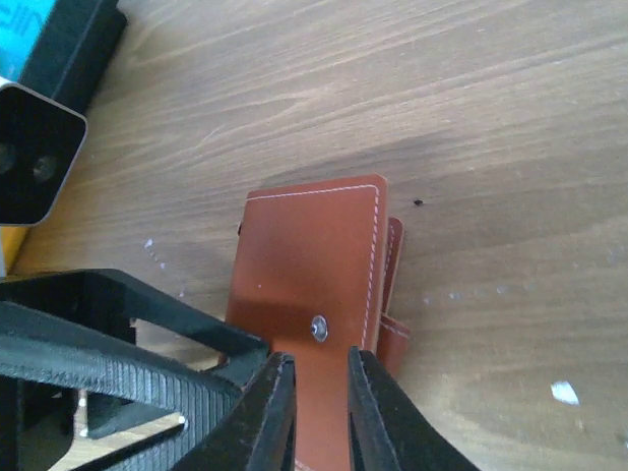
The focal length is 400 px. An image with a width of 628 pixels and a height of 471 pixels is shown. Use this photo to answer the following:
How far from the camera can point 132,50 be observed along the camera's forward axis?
0.876ft

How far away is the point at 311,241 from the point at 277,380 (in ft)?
0.238

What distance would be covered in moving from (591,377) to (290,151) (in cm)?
14.8

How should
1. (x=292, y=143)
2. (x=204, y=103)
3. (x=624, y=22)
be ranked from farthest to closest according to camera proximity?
(x=204, y=103) > (x=292, y=143) > (x=624, y=22)

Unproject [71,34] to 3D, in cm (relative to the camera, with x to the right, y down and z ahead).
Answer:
(-14.5, -12.0, 23.8)

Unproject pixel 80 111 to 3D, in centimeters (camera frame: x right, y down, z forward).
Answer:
(-16.1, -8.6, 27.5)

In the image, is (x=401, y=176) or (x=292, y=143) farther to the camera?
(x=292, y=143)

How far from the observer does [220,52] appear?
0.228m

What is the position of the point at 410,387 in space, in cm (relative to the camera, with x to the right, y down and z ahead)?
(3.6, 5.7, 14.7)

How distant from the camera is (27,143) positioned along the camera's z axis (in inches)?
4.94

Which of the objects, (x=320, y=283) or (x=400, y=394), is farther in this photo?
(x=320, y=283)

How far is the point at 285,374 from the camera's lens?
8.1 centimetres

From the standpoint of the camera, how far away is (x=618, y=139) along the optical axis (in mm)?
131

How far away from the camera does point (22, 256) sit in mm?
282

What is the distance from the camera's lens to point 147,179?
0.236 meters

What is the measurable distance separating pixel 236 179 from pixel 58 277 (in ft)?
0.300

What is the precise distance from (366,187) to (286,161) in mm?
72

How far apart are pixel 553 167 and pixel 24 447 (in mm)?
199

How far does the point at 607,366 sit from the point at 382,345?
70 mm

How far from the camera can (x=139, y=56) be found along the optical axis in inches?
10.32

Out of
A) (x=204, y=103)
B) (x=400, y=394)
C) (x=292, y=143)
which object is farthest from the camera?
(x=204, y=103)

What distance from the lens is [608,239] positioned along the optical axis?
5.01 inches

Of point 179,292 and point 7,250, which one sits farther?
point 7,250
